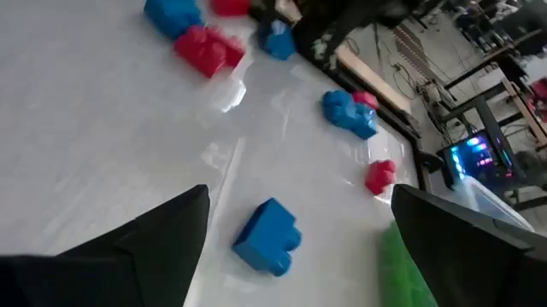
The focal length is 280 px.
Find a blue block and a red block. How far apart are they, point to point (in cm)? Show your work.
Blue block: at (270, 237), depth ≈ 28.4 cm
Red block: at (380, 175), depth ≈ 47.2 cm
Difference in the image plane ≈ 19.2 cm
Depth difference = 47.2 − 28.4 = 18.8 cm
Distance = √(difference in the image plane² + depth difference²) = √(19.2² + 18.8²) = 26.9 cm
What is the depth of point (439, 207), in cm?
8.4
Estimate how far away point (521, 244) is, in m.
0.062
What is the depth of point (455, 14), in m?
3.916
